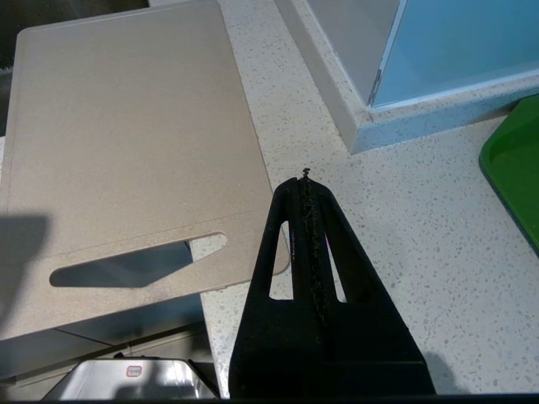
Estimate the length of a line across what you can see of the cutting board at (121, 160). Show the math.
Actual size: about 26.3 cm
Endpoints: (0, 187), (255, 131)
Size in the image = sqrt((255 - 0)^2 + (187 - 131)^2) = 261 px
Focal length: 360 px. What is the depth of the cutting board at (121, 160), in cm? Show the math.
Distance from the camera = focal length * actual size / size in the image = 360 * 26.3 / 261 = 36.3 cm
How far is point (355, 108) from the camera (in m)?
0.338
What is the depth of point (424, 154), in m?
0.371
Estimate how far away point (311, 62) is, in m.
0.405
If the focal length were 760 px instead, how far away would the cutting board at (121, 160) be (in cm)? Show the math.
Distance from the camera = focal length * actual size / size in the image = 760 * 26.3 / 261 = 76.6 cm
